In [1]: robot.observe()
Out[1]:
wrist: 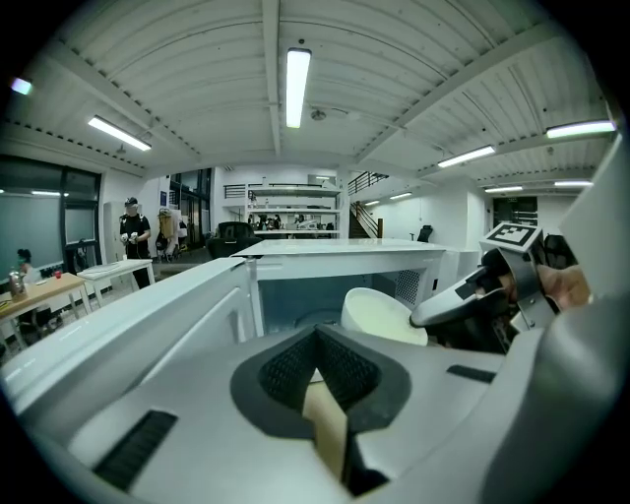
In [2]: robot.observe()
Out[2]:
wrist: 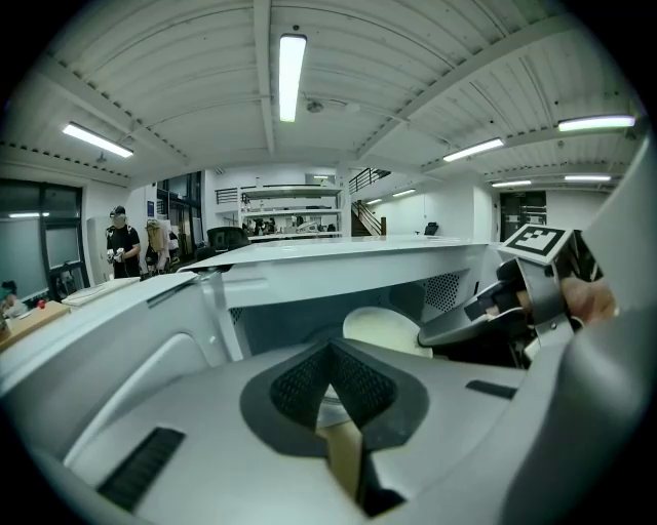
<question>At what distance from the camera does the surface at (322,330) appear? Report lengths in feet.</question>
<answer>1.1</answer>
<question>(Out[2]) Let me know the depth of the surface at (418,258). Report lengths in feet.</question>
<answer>0.5</answer>
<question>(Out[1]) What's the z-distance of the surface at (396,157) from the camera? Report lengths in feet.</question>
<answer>10.2</answer>
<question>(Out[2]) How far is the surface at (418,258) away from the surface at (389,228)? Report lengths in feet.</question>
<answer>22.3</answer>
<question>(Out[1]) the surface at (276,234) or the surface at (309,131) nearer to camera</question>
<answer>surface at (309,131)</answer>
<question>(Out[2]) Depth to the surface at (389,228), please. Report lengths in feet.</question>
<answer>20.6</answer>
